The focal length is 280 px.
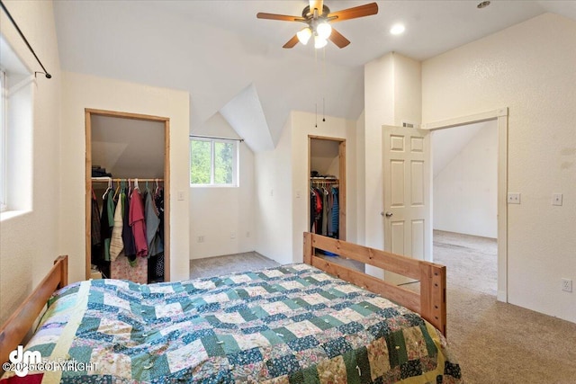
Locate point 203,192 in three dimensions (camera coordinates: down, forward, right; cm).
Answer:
(0, 461, -140)

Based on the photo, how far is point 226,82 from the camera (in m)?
3.46

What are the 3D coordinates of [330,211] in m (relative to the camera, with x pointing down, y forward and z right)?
(0.34, 4.72, 0.73)

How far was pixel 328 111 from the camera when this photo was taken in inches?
171

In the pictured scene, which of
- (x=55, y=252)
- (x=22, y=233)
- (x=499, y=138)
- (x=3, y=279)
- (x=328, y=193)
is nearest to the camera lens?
(x=3, y=279)

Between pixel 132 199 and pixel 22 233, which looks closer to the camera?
pixel 22 233

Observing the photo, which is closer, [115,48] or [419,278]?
[419,278]

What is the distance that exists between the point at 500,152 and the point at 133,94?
403 cm

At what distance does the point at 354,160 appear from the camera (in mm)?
4699

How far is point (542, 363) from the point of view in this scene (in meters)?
1.89

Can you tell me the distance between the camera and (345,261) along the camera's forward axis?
4500 millimetres

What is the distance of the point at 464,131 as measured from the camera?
6152 millimetres

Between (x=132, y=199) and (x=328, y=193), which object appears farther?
(x=328, y=193)

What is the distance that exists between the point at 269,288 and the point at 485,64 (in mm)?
3345

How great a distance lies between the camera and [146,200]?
3297 mm

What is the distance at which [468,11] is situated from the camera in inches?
102

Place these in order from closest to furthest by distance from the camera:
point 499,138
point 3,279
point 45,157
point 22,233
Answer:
point 3,279, point 22,233, point 45,157, point 499,138

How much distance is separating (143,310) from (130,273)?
6.76ft

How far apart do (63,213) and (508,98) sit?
4.69 m

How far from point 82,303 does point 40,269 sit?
820mm

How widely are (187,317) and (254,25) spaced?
2.76 metres

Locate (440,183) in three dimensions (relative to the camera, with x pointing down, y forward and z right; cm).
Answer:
(-23, 717, 395)

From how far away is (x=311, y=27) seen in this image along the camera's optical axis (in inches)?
89.0
